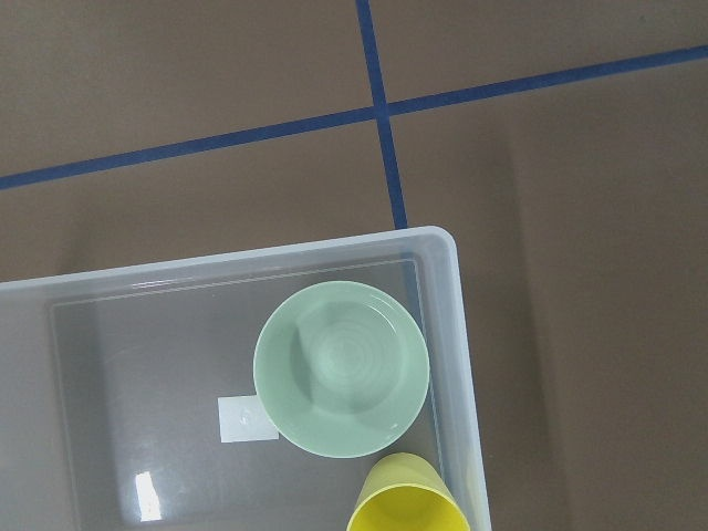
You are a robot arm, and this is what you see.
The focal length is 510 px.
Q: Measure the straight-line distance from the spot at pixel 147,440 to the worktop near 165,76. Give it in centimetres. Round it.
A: 28
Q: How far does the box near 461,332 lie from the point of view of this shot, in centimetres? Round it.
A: 30
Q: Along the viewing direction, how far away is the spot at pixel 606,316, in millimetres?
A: 385
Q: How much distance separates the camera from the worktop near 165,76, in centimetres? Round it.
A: 40
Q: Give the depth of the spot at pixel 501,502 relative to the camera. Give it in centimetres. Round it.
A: 39
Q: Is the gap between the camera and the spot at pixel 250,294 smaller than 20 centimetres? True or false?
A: false
